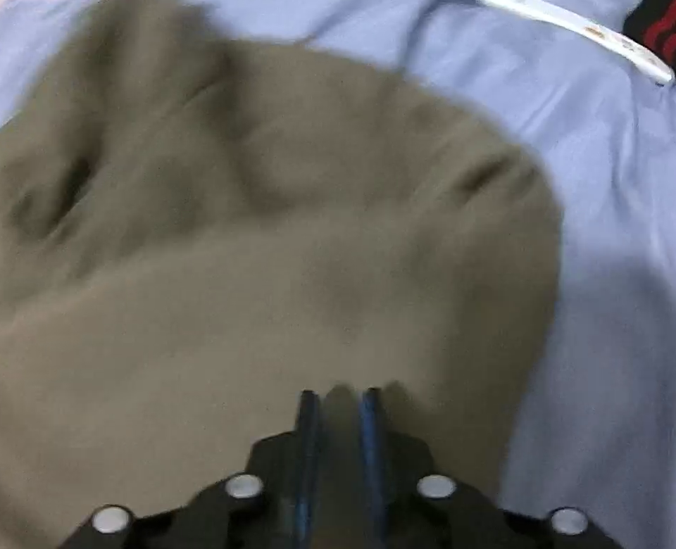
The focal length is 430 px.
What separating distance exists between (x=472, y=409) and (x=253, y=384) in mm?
74

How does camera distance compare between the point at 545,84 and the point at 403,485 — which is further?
the point at 545,84

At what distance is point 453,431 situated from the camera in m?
0.129

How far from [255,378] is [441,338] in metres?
0.064

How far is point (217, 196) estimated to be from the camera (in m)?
0.172

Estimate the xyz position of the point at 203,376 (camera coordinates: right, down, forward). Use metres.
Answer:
(-0.048, 0.036, 0.146)

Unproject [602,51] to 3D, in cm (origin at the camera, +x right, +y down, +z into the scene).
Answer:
(16.9, -14.7, 21.4)

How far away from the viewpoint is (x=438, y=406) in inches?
5.14

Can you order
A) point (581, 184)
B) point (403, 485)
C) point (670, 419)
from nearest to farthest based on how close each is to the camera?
1. point (403, 485)
2. point (670, 419)
3. point (581, 184)

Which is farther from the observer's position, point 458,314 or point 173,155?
point 173,155

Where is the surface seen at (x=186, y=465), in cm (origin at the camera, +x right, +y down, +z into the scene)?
(-5.3, 6.5, 13.3)

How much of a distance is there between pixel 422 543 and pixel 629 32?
33.7cm

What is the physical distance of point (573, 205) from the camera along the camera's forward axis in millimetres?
168

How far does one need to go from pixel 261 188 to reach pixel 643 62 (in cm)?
25.9

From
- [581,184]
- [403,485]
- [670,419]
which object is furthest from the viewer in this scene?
[581,184]

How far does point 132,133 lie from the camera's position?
18.9 cm

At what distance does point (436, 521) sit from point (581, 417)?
9.1cm

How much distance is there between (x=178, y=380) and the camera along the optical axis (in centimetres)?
14.7

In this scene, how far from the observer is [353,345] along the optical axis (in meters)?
0.140

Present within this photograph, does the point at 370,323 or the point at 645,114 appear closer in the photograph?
the point at 370,323

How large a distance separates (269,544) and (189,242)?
0.126m

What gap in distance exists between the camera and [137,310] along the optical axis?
6.24 inches

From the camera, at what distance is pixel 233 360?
0.146 metres
